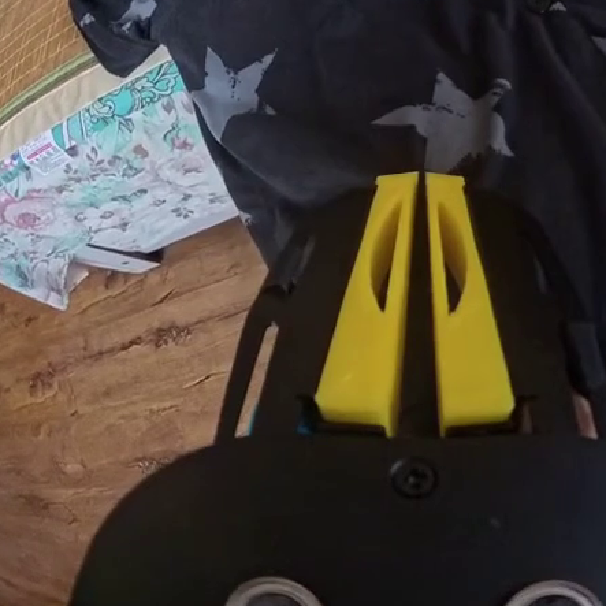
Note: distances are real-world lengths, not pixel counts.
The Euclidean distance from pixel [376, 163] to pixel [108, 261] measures 44 inches.
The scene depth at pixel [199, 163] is 26 inches.
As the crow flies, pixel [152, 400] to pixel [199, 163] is 39 inches.
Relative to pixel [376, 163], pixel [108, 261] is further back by 35 inches.
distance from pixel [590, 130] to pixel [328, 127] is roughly 9 inches
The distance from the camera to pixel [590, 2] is 9 inches.
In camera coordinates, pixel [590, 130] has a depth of 9 inches.
